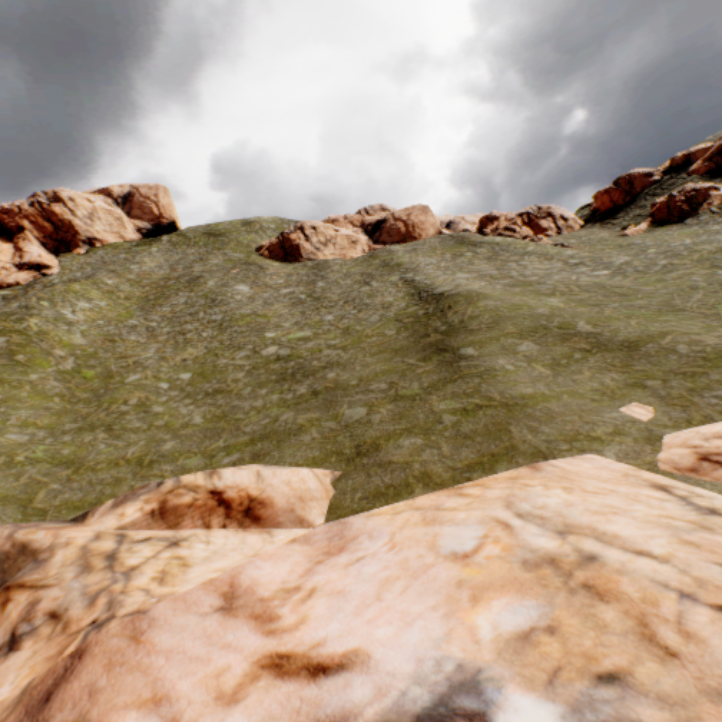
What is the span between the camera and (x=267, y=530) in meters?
13.4

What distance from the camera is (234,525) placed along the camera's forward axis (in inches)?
529

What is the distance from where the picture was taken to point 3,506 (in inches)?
693

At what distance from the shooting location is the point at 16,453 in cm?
2152

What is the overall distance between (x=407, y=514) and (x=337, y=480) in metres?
11.3

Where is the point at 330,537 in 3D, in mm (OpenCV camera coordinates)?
(-308, 1735, 4695)

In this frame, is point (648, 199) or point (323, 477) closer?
point (323, 477)

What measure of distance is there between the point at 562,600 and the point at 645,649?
0.57 meters

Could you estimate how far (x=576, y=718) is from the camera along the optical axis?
221 centimetres

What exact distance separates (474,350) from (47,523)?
1783cm

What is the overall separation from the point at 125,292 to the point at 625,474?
5231cm

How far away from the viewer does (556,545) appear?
3.80m

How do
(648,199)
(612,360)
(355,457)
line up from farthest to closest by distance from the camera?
(648,199)
(612,360)
(355,457)

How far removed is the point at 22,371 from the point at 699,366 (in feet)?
118

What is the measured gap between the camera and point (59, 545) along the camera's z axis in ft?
36.8

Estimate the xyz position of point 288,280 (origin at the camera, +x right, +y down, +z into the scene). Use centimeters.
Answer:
(-800, -905, 4995)

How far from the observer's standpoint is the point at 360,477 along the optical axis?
51.4 ft

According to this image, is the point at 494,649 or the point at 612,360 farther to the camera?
the point at 612,360

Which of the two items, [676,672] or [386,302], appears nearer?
[676,672]

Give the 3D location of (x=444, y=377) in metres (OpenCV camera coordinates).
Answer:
(3.74, 0.67, 20.64)

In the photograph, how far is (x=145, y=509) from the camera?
1306cm

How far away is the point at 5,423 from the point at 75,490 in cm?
848

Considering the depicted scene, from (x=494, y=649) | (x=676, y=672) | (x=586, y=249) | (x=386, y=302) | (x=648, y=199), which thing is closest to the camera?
(x=676, y=672)
